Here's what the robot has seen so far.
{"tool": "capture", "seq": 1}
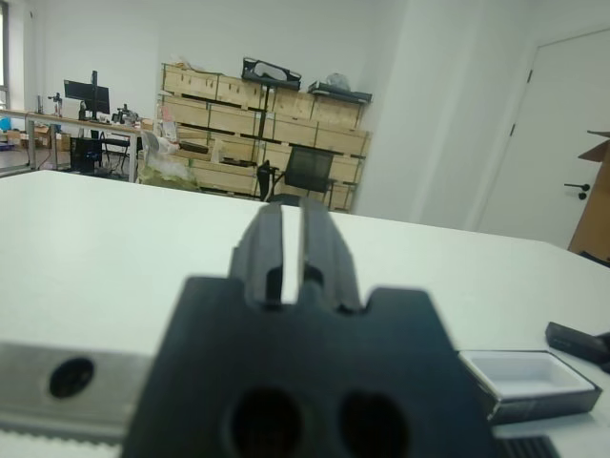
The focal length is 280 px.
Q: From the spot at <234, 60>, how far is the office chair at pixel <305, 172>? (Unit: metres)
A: 1.60 m
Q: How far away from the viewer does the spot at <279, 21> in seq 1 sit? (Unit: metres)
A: 3.18 m
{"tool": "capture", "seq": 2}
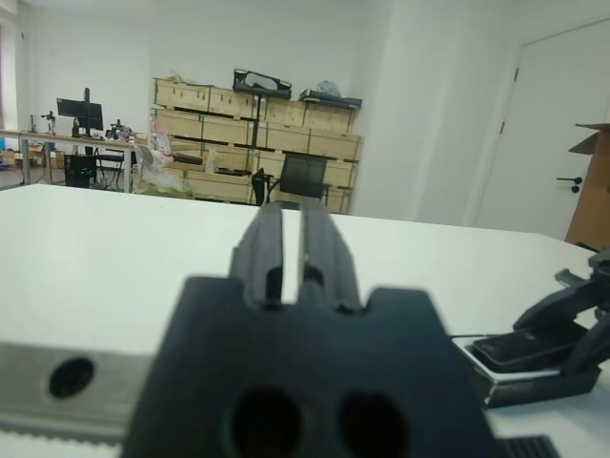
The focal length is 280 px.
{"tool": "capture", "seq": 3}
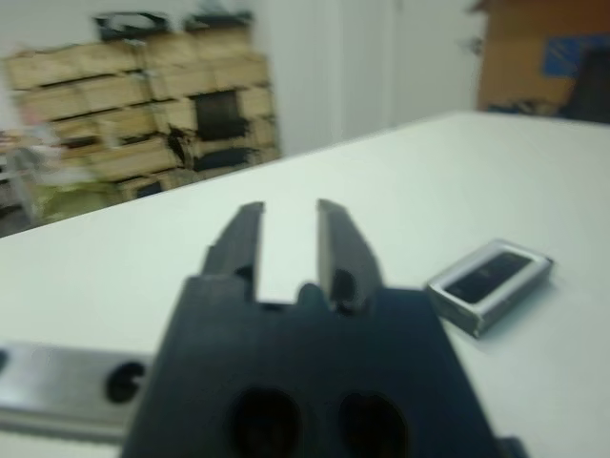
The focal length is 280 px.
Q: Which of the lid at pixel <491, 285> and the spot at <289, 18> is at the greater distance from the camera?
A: The spot at <289, 18>
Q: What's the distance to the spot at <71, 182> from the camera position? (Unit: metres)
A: 2.09 m
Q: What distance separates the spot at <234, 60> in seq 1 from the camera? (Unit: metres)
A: 3.26 m
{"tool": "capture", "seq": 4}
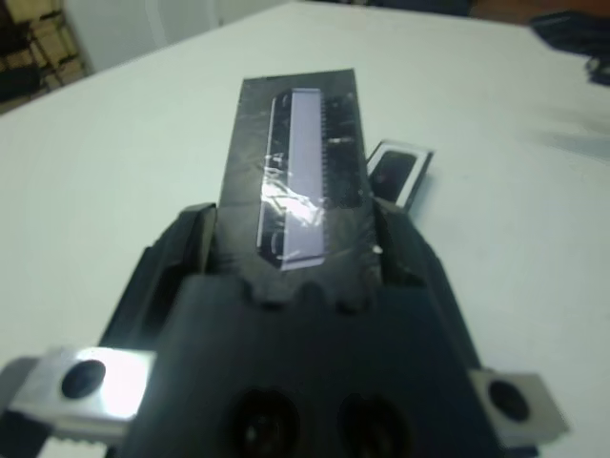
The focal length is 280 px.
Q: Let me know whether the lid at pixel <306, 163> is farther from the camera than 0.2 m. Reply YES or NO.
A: NO
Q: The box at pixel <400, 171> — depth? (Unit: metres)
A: 0.25 m
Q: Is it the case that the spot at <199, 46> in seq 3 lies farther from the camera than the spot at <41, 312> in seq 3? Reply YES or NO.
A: YES
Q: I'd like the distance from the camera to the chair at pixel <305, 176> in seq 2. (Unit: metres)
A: 3.02 m
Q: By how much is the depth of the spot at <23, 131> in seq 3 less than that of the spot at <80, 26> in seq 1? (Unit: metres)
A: 1.00 m
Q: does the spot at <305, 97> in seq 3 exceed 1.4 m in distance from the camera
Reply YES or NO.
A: YES
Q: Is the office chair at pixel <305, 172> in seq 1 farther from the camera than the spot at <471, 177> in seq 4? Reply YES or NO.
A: YES
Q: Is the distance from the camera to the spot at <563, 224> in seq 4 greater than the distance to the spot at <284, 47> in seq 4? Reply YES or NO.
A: NO
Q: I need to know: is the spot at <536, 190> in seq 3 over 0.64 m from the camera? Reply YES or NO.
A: NO
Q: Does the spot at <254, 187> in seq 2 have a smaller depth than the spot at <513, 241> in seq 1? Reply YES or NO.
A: NO
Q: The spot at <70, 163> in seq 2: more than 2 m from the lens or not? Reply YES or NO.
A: YES
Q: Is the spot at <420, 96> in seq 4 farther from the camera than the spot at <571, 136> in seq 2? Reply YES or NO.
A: NO
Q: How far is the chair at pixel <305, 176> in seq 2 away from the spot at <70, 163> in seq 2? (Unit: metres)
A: 2.86 m
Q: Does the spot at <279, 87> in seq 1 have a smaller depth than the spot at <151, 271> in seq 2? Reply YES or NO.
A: NO
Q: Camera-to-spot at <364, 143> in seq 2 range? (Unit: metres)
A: 3.06 m
